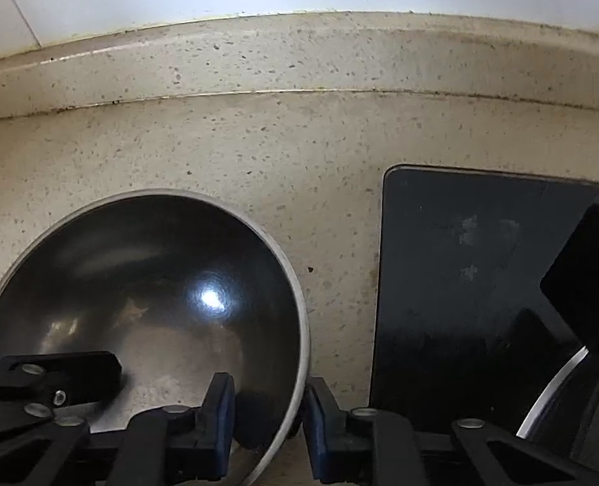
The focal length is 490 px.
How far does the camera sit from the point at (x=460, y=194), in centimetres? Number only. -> 20.9
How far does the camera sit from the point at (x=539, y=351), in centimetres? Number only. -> 16.7
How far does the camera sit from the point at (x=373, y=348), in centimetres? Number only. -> 18.2
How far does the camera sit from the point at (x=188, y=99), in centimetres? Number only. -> 27.0
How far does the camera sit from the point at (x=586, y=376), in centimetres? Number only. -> 14.8
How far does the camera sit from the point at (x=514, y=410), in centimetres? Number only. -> 15.7
